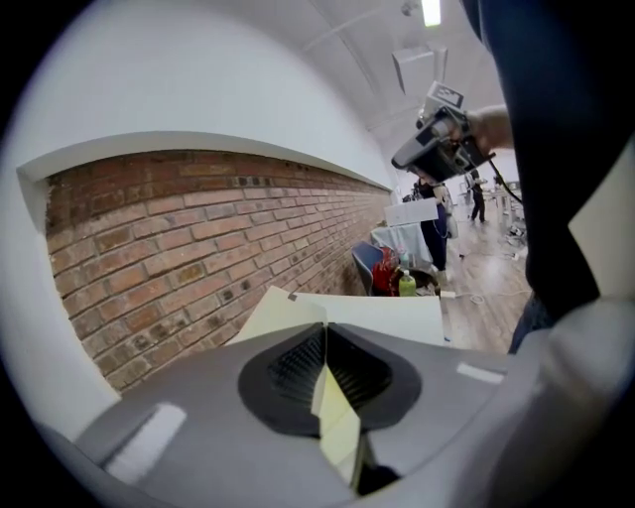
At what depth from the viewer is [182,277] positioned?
358 mm

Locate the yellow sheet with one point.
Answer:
(339,418)

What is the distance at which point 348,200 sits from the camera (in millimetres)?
1456

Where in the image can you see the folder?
(270, 314)

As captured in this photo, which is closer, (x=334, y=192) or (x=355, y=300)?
(x=355, y=300)

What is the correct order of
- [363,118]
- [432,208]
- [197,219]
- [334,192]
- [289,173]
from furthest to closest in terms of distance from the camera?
[363,118] > [432,208] > [334,192] > [289,173] > [197,219]

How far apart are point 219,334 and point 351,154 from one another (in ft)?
5.649

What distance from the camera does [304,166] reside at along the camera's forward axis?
92.7 centimetres

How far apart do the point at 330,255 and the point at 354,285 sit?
0.456 meters

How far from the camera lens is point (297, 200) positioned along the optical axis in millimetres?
836

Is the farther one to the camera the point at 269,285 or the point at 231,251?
the point at 269,285

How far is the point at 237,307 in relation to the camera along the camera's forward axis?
493 mm

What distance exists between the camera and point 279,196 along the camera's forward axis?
73.0 cm

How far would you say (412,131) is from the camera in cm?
324.5

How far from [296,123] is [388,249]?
1.659 metres

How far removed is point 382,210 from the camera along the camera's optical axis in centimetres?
284.7

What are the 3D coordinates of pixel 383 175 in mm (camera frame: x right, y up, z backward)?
(1411, 1739, -2993)

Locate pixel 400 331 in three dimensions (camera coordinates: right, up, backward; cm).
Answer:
(19.5, -19.6, -31.5)

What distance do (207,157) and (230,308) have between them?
0.582 metres
